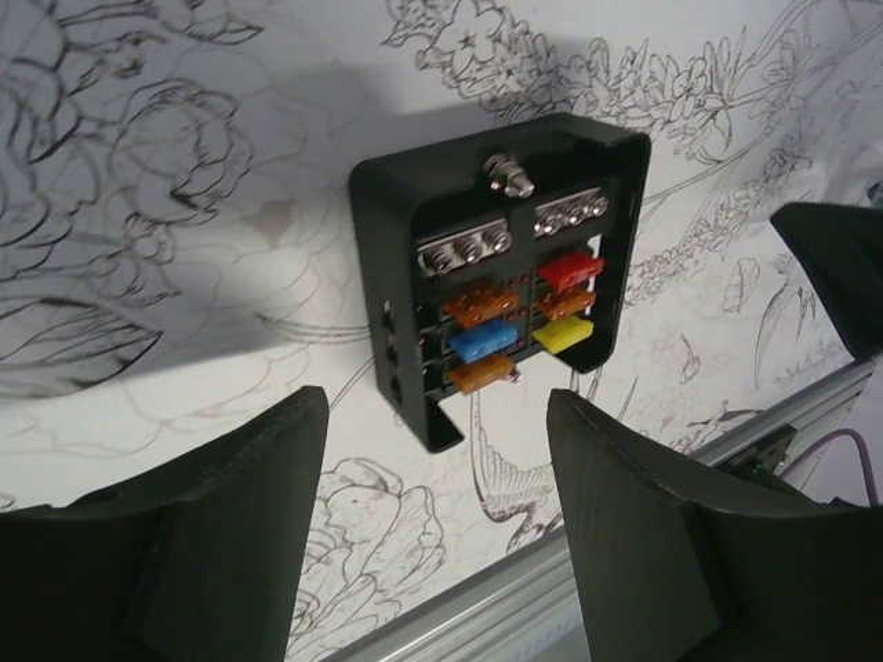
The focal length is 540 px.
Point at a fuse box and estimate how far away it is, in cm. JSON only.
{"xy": [494, 235], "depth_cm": 15.1}
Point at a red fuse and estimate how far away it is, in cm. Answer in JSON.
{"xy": [571, 269], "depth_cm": 17.0}
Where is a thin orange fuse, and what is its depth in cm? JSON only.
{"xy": [559, 304], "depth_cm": 17.6}
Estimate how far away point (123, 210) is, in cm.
12.0
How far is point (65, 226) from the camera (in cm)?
11.5
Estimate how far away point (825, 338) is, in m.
0.48
